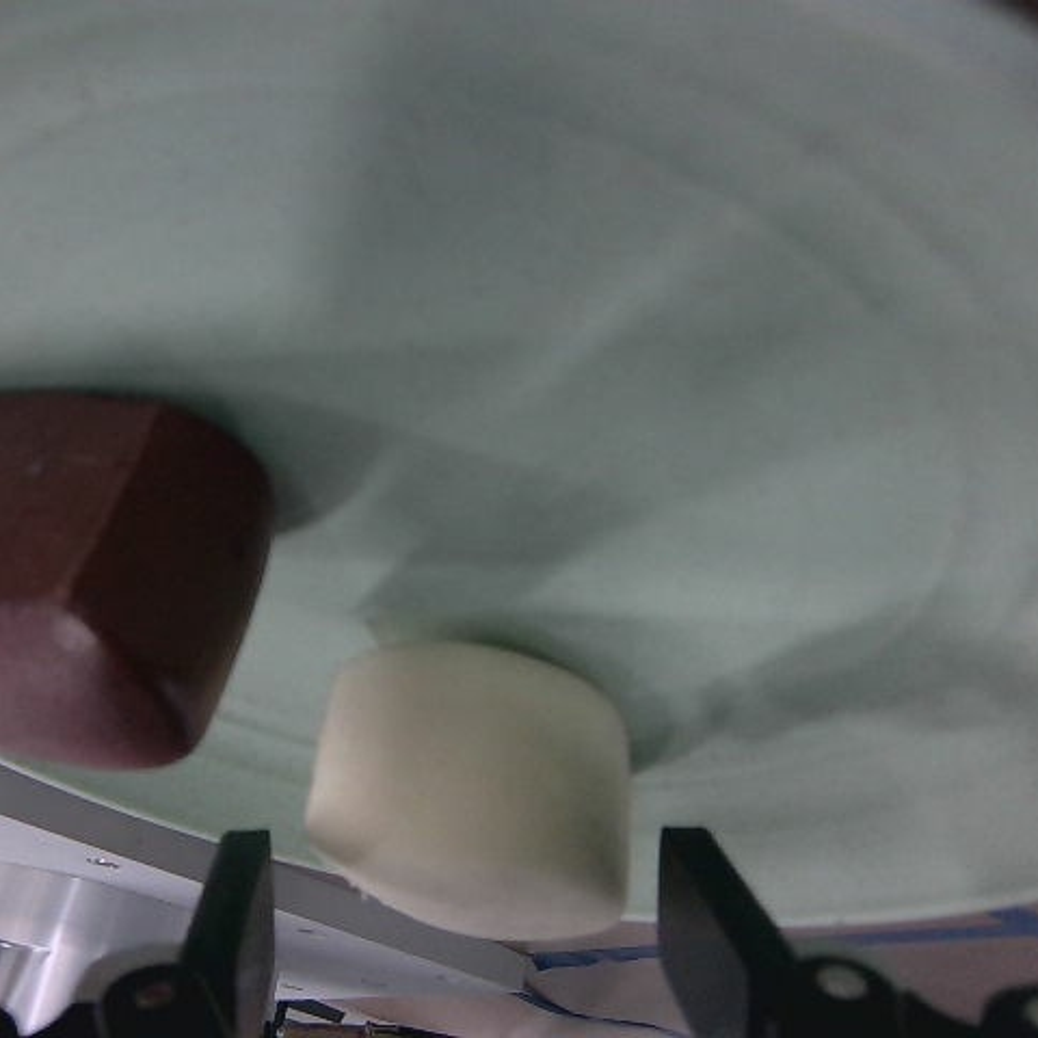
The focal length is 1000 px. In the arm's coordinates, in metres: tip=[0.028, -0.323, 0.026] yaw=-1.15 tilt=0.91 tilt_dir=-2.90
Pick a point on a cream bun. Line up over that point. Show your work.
Cream bun: at (476, 790)
Where the gripper would land: (461, 881)
Gap right in the picture ≈ 0.000 m
Gap up in the picture ≈ 0.029 m
Picture right, in the arm's axes = (cos(yaw), sin(yaw)) = (cos(-1.15), sin(-1.15)) = (0.408, -0.913)
Picture up, in the arm's axes = (-sin(yaw), cos(yaw)) = (0.913, 0.408)
Move = gap right × picture right + gap up × picture up = 0.000 × (0.408, -0.913) + 0.029 × (0.913, 0.408) = (0.026, 0.012) m
New position = tip + move = (0.028, -0.323) + (0.026, 0.012) = (0.054, -0.311) m
Distance to move = √(0.026² + 0.012²) = 0.029 m
Lined up before moving (within 0.02 m)? 0.029 ≥ 0.02, so no
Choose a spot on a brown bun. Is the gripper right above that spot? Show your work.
Brown bun: at (35, 571)
Where the gripper would land: (461, 881)
Gap right in the picture ≈ -0.049 m
Gap up in the picture ≈ 0.079 m
Picture right, in the arm's axes = (cos(yaw), sin(yaw)) = (cos(-1.15), sin(-1.15)) = (0.408, -0.913)
Picture up, in the arm's axes = (-sin(yaw), cos(yaw)) = (0.913, 0.408)
Move = gap right × picture right + gap up × picture up = -0.049 × (0.408, -0.913) + 0.079 × (0.913, 0.408) = (0.052, 0.077) m
New position = tip + move = (0.028, -0.323) + (0.052, 0.077) = (0.080, -0.246) m
Distance to move = √(0.052² + 0.077²) = 0.093 m
Lined up (within 0.02 m)? 0.093 ≥ 0.02, so no
